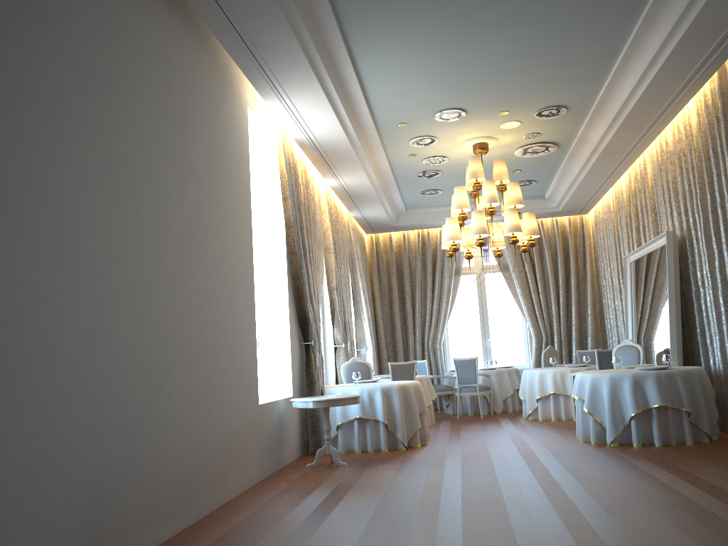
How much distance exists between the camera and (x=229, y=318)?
5.96 metres

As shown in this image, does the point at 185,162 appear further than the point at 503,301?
No

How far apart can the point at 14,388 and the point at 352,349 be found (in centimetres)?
822

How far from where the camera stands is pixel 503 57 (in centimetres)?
686

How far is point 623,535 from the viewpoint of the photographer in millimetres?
3829

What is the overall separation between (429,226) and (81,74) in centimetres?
1083

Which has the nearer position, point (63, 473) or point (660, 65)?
point (63, 473)

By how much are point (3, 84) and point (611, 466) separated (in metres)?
5.83

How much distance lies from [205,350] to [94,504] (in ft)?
6.17

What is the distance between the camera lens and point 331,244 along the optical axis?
10.4m

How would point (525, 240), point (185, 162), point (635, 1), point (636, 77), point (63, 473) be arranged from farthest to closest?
1. point (525, 240)
2. point (636, 77)
3. point (635, 1)
4. point (185, 162)
5. point (63, 473)

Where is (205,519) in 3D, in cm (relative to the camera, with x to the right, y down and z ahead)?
(-124, 193, 493)

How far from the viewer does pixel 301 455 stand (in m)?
8.11

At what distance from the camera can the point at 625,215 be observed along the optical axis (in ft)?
37.2

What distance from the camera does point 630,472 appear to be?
5721mm

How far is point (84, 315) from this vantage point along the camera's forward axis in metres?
3.63

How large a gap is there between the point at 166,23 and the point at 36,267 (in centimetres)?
270

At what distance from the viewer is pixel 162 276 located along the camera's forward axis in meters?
4.65

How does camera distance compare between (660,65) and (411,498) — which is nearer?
(411,498)

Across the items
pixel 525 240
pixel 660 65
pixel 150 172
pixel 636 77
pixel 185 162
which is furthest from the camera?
pixel 525 240

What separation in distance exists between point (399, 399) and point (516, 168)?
16.4 ft

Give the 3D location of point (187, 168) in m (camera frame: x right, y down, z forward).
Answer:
(-1.47, -0.87, 5.26)

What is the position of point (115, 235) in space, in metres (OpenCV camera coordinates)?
(-1.59, -0.24, 4.04)
